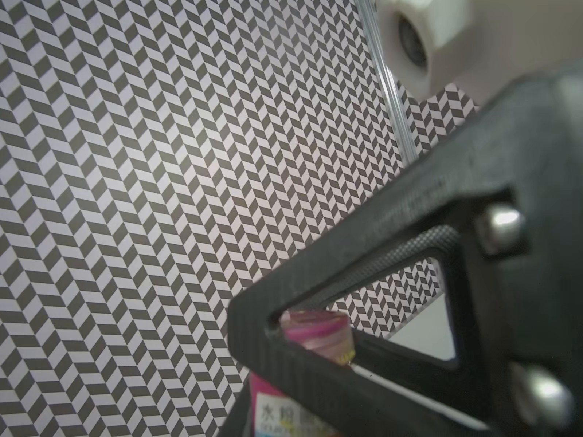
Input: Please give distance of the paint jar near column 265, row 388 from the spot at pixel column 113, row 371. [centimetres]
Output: 49 centimetres
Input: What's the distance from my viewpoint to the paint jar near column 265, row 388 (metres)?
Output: 0.07 metres
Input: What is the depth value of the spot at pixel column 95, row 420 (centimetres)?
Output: 38 centimetres
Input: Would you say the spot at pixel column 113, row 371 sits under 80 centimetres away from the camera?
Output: yes
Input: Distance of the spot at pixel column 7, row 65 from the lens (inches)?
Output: 15 inches
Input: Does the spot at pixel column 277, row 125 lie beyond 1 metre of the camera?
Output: no
